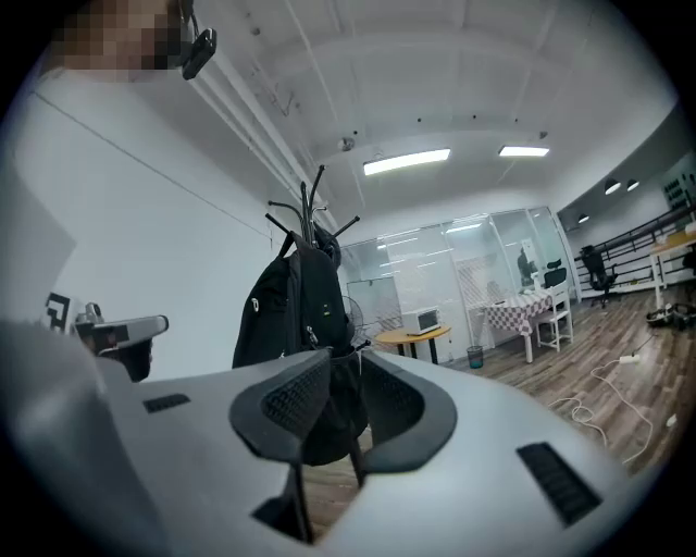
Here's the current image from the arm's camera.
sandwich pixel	Can't see any sandwich.
the backpack at (294,314) depth (from camera) (meters)	0.32
